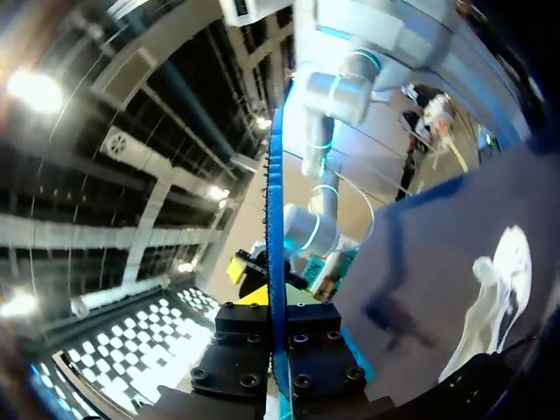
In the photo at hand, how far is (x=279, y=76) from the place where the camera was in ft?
16.67

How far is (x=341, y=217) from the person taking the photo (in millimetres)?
2158

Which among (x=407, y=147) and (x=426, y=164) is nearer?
(x=426, y=164)

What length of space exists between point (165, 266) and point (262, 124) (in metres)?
6.34

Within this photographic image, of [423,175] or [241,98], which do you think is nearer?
[423,175]

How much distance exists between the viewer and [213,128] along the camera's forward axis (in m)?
4.72

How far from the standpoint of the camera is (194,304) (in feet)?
19.36

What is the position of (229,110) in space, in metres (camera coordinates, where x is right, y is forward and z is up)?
(-1.495, 4.903, 3.185)

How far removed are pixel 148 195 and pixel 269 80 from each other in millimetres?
5249

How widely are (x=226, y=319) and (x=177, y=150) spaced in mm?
5128

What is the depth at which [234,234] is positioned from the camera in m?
2.45

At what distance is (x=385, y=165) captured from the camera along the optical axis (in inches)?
84.30

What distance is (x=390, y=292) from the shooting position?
1.680 ft

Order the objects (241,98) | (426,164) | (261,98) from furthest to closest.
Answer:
(261,98), (241,98), (426,164)

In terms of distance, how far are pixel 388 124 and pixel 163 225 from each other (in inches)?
235.46

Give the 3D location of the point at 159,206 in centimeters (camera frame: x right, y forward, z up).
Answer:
(-326.0, 433.4, 23.1)

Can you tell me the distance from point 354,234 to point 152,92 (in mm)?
4614

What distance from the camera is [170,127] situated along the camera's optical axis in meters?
3.56

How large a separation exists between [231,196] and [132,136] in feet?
14.08

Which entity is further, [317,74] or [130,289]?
[130,289]

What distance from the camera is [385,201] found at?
6.964 feet

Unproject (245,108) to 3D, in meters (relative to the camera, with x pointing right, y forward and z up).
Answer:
(-1.101, 5.383, 3.552)

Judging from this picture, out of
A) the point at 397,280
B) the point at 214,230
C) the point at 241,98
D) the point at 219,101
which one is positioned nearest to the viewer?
the point at 397,280
